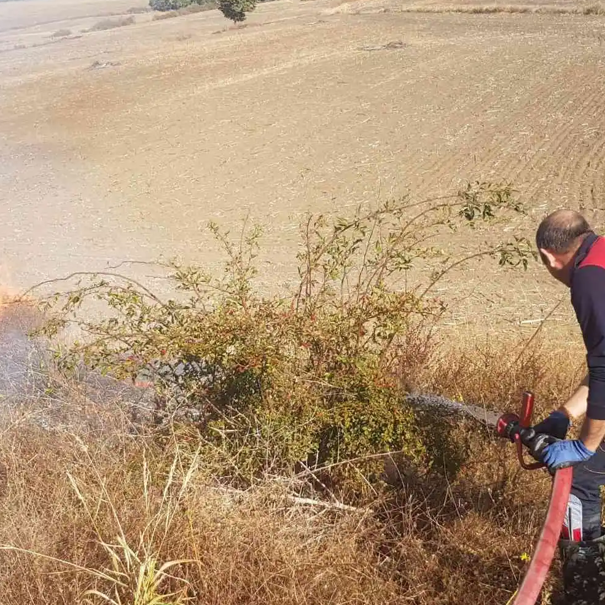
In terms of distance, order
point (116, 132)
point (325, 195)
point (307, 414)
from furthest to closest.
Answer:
1. point (116, 132)
2. point (325, 195)
3. point (307, 414)

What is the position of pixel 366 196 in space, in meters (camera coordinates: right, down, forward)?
(1.26, -2.04, 14.18)

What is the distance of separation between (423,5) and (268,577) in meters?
44.2

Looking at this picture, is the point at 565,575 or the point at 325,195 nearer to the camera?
the point at 565,575

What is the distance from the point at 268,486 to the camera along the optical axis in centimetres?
330

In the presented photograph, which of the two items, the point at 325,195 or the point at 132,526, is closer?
the point at 132,526

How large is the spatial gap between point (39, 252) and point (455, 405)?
9.96 meters

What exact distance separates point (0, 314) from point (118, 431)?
16.1 feet

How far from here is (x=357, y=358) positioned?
3648mm

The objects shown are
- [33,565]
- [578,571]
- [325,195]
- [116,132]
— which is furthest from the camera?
[116,132]

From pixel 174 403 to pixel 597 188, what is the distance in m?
11.0

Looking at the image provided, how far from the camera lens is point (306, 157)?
1739 centimetres

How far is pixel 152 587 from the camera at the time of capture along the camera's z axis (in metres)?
2.54

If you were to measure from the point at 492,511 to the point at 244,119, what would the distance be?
1973cm

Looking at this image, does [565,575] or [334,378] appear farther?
[334,378]

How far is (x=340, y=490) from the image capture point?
11.7ft

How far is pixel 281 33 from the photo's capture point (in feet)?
126

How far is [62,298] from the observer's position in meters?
9.28

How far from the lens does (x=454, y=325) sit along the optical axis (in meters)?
7.68

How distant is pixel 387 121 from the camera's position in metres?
19.7

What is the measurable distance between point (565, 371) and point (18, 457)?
3.39 m

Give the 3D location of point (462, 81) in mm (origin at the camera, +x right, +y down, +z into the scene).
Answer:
(5088, -6911, 23065)

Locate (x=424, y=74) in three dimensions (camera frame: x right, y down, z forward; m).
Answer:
(4.14, -7.62, 24.78)
